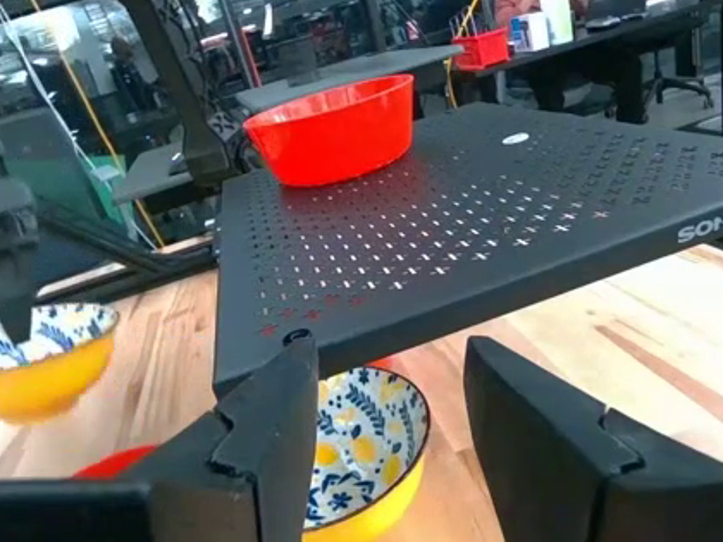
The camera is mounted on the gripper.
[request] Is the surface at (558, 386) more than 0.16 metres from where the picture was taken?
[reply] No.
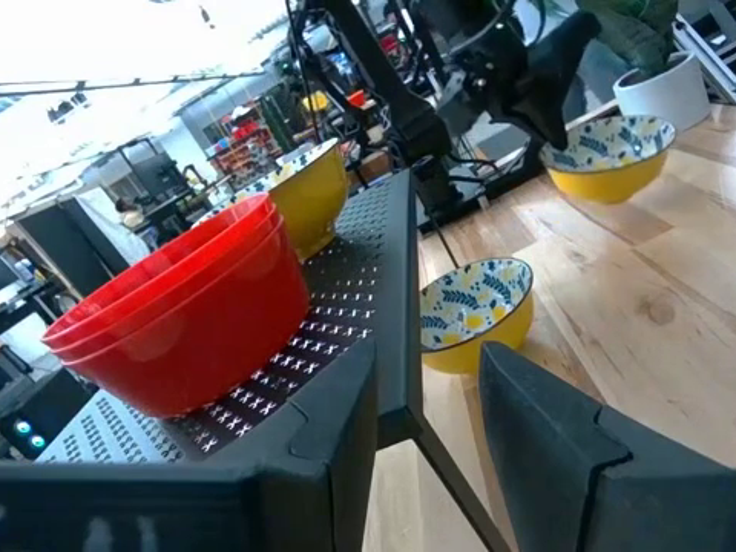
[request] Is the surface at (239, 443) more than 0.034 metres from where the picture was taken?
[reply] Yes.
